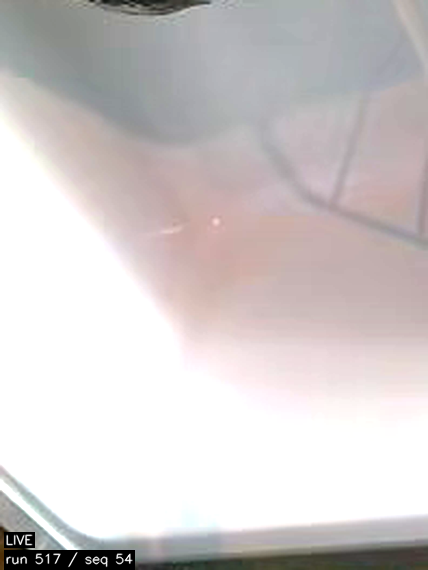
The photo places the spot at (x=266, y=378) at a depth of 376mm.
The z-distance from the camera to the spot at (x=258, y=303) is 416mm.
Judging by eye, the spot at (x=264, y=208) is 450mm from the camera.
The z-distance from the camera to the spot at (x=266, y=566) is 319mm.
